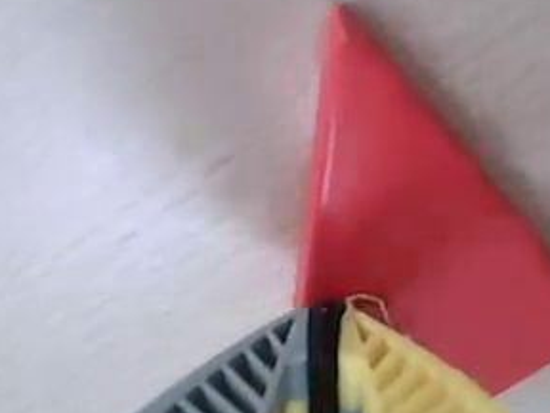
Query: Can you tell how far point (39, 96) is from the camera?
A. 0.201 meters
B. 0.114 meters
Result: B
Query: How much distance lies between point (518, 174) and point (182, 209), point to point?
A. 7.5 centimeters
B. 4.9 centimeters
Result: B
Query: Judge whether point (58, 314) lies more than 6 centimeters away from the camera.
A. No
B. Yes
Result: B
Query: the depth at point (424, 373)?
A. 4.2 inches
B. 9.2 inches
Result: A
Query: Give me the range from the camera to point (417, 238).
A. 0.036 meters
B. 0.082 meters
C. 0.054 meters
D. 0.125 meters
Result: D
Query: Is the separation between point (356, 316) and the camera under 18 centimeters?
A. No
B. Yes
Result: B
